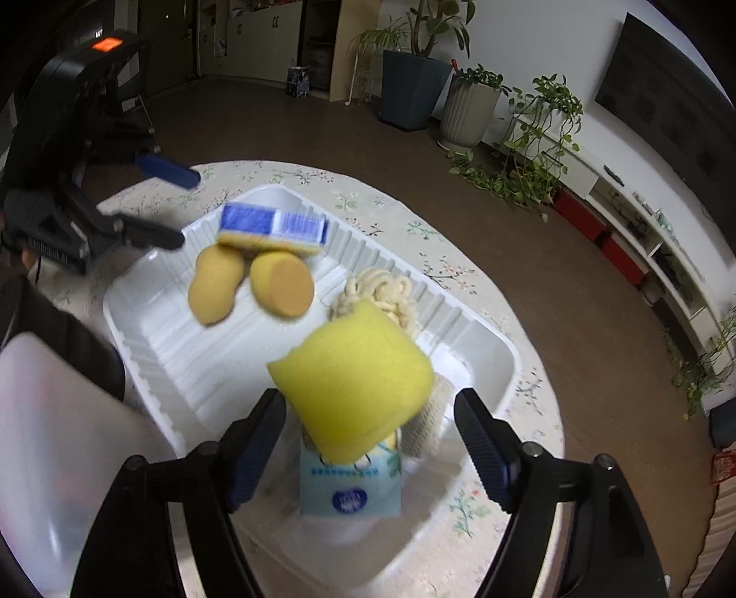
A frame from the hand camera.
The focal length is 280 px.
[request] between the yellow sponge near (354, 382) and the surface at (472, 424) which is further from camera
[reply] yellow sponge near (354, 382)
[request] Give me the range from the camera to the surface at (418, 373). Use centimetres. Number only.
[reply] 12.0
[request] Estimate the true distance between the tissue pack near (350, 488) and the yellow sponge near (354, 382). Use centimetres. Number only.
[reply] 5.8
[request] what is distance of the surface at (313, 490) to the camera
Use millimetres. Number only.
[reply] 121
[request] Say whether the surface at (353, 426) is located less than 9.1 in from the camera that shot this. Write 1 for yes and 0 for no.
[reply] 1
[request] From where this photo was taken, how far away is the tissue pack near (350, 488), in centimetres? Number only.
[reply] 12.2
